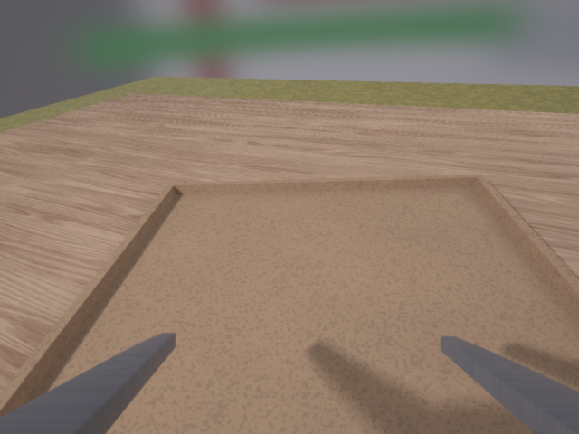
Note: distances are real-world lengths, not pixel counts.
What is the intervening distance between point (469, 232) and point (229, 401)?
0.715 ft

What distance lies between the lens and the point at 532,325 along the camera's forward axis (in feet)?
0.69

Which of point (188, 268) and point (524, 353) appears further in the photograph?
point (188, 268)

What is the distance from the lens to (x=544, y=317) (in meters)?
0.21

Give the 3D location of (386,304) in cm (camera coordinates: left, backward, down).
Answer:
(-6.0, -23.1, 5.4)

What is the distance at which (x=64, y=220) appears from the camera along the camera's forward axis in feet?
1.18

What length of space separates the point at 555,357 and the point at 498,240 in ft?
0.36

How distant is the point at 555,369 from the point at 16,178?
55.5cm

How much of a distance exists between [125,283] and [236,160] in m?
0.24

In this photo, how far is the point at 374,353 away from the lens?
0.657 feet

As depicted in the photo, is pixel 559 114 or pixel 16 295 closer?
pixel 16 295

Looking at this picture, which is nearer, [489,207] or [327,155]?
[489,207]

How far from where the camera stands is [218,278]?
0.865 feet

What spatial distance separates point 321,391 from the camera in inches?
7.20

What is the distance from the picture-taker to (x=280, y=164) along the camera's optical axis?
44.8 cm

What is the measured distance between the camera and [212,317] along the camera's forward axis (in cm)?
23.1

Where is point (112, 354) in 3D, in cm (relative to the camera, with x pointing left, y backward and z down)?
(10.0, -21.0, 7.8)
